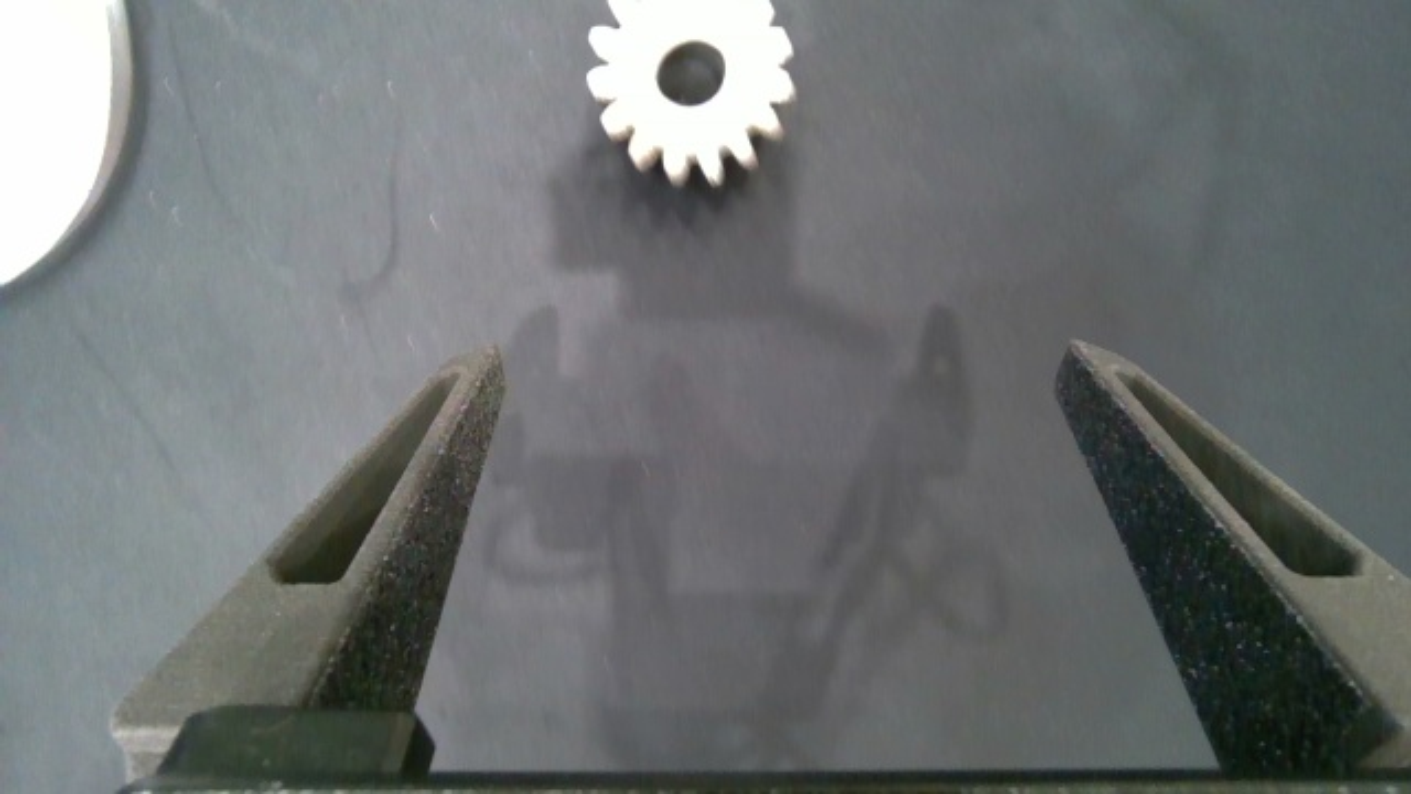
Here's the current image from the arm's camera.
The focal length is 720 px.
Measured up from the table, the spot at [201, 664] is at 12.7 cm.
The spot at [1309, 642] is 12.7 cm above the table.
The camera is 18.5 cm above the table.
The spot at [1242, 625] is 11.9 cm above the table.
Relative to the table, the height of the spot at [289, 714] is 13.2 cm.
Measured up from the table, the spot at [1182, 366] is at 0.0 cm.
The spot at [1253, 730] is 12.3 cm above the table.
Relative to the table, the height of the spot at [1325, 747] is 13.1 cm.
